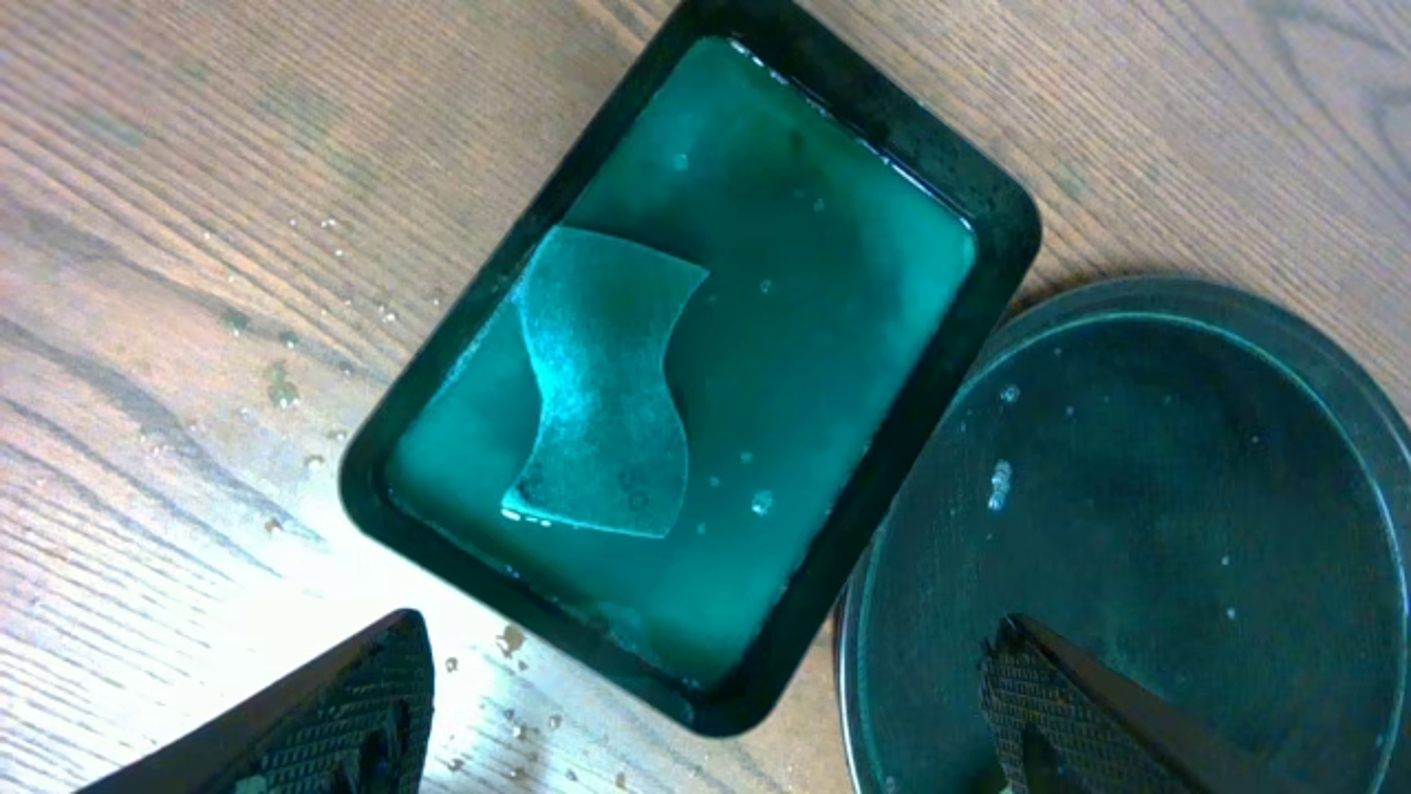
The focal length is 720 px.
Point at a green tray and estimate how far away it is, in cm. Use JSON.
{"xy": [752, 274], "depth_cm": 32.7}
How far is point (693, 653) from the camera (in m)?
0.309
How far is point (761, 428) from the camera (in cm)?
32.3
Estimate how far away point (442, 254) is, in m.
0.299
